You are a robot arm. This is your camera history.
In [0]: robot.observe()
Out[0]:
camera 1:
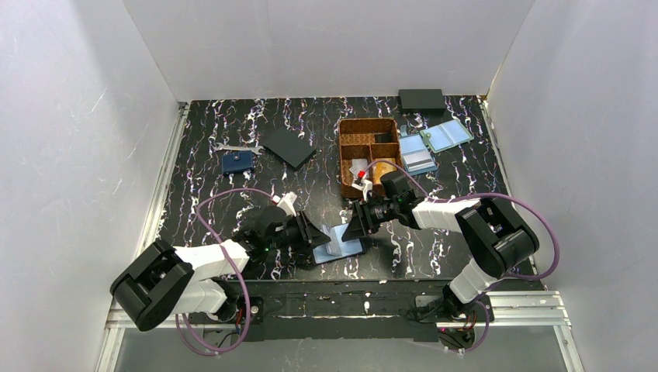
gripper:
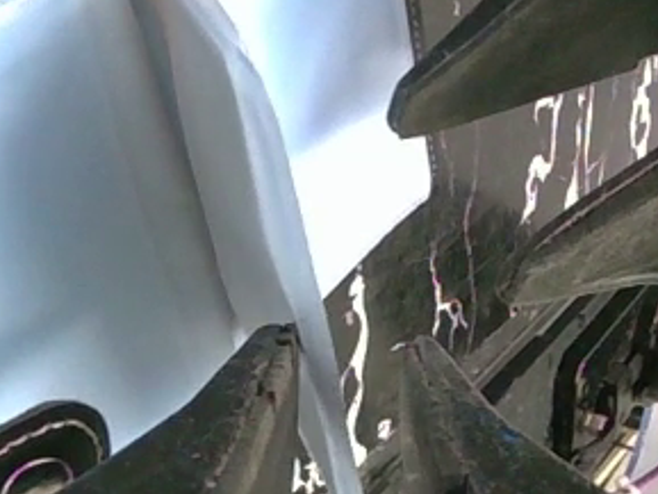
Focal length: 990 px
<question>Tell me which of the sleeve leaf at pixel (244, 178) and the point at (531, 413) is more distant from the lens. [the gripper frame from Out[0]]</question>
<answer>point at (531, 413)</answer>
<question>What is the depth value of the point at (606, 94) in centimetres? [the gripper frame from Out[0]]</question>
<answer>37.9</answer>
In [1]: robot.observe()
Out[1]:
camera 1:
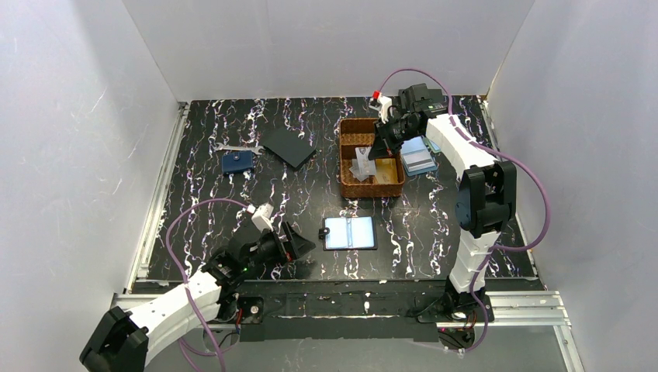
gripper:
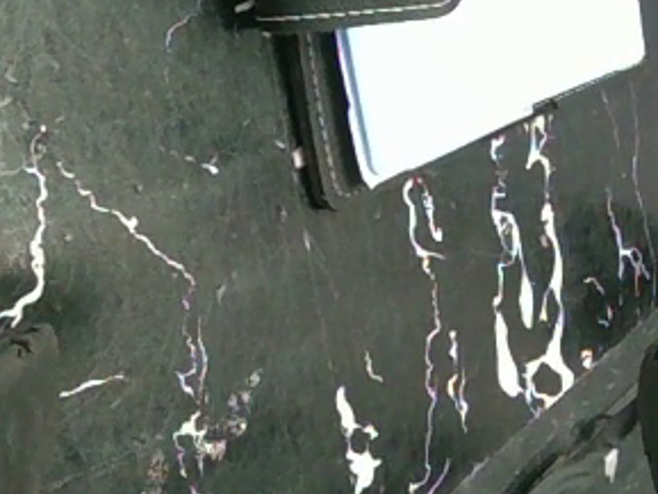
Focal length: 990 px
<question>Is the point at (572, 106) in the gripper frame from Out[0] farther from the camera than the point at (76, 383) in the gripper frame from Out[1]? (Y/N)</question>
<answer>Y</answer>
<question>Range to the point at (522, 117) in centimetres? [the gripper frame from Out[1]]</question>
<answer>25.8</answer>
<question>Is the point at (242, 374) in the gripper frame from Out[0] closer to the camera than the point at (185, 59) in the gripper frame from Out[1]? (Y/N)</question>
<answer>Y</answer>
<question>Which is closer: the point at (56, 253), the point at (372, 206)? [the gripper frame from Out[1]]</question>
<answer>point at (56, 253)</answer>
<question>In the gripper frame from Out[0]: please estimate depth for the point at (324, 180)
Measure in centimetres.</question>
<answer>22.5</answer>
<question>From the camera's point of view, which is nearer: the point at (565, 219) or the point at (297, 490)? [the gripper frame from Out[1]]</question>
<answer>point at (297, 490)</answer>
